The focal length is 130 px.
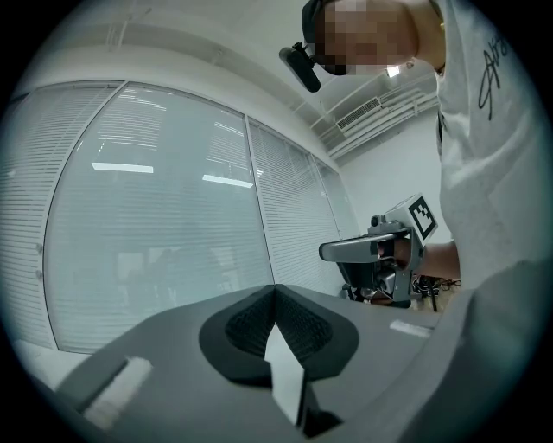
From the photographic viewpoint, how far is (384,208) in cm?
195.1

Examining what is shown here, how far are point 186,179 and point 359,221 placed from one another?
2657 mm

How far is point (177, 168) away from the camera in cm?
52.3

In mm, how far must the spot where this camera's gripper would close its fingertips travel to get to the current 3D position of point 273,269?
637

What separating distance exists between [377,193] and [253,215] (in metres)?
2.467

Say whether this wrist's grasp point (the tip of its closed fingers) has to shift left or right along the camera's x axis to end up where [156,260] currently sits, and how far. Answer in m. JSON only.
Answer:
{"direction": "left", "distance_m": 0.455}

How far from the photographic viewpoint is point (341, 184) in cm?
232.2

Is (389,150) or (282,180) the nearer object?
(282,180)

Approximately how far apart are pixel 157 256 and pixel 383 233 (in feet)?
2.166

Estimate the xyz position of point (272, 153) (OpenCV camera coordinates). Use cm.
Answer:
(-2.9, -60.9, 109.0)

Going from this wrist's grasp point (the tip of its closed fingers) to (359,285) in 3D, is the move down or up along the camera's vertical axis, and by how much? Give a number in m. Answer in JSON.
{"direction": "down", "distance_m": 0.057}

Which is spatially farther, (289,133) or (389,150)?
(389,150)

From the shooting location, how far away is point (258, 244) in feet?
2.327

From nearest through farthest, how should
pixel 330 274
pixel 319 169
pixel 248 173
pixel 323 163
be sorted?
1. pixel 248 173
2. pixel 330 274
3. pixel 319 169
4. pixel 323 163

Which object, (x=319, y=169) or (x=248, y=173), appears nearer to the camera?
(x=248, y=173)

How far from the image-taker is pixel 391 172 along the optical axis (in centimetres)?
186.5

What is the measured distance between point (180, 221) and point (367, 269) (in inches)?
25.06

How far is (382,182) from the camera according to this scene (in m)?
1.992

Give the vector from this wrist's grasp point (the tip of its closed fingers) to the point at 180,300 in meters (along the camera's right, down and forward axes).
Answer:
(-0.375, 0.251, 0.278)

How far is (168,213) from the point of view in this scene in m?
0.453

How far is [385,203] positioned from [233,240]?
259.7 centimetres

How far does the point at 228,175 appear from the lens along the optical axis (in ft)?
2.353

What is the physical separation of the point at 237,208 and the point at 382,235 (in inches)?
25.89

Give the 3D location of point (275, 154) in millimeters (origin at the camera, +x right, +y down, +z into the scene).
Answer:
(-6, -613, 1112)

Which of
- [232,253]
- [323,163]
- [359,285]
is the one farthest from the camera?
[323,163]

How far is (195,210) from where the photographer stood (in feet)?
1.767

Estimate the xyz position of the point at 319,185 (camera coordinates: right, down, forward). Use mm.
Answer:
(535, -443, 1530)
